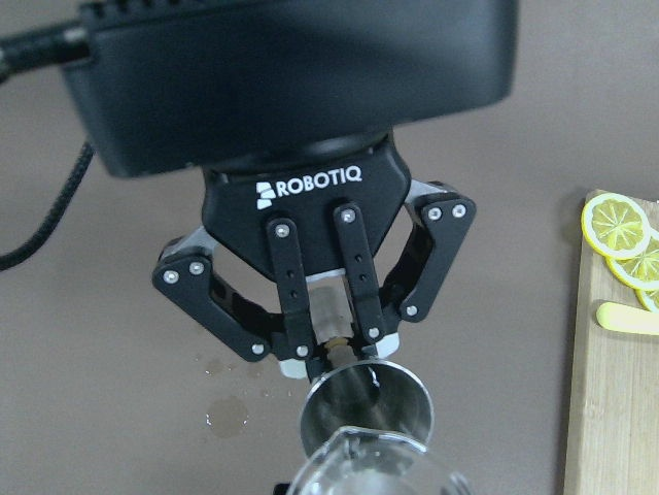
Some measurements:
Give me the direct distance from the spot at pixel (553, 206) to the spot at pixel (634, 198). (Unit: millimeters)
Around 68 millimeters
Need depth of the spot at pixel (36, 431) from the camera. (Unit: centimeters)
Around 33.8 centimeters
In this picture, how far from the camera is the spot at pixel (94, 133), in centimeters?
Around 9.6 centimeters
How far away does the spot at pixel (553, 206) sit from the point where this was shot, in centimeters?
Around 42.3 centimeters
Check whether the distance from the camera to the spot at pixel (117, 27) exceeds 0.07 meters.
Yes
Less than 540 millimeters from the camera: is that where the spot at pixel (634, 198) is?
Yes
